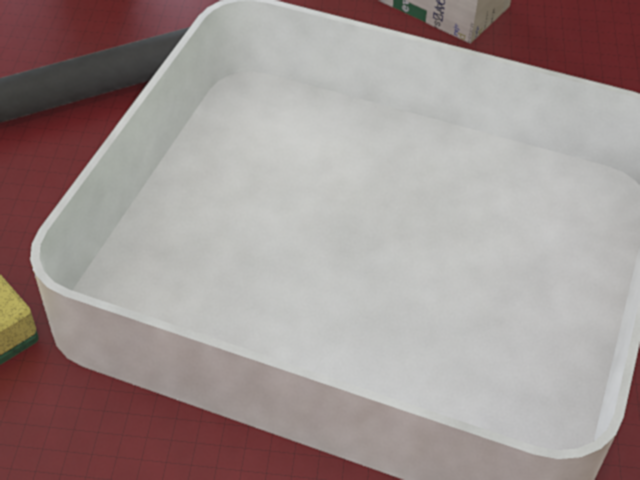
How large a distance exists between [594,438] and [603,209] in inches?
5.87

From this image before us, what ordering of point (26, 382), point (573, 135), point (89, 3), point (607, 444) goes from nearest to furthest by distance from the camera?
point (607, 444) < point (26, 382) < point (573, 135) < point (89, 3)

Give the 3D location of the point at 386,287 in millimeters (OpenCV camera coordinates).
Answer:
(35, 25, 540)

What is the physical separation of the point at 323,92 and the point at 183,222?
13.3 centimetres

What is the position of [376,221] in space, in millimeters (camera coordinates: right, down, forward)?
(31, -10, 570)

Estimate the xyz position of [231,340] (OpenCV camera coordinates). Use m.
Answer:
(-0.044, 0.050, 0.516)

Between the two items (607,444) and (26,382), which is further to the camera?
(26,382)

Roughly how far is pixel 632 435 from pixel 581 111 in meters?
0.19

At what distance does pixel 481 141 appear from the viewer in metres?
0.61

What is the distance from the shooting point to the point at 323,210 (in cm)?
57.4

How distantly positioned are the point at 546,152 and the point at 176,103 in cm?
21.8

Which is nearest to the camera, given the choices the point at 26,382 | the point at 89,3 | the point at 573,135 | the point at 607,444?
the point at 607,444

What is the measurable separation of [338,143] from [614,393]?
9.09 inches

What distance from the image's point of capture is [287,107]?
62.8 centimetres

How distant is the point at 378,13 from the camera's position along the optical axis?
696mm

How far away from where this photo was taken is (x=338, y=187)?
58.6 cm

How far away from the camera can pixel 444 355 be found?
513mm

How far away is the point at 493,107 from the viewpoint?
602 mm

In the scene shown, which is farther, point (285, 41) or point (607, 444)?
point (285, 41)

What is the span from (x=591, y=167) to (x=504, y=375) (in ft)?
0.52

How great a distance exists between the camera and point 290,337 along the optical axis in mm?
518

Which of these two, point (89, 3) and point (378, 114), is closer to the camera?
point (378, 114)

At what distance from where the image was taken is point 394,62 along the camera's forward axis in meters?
0.60
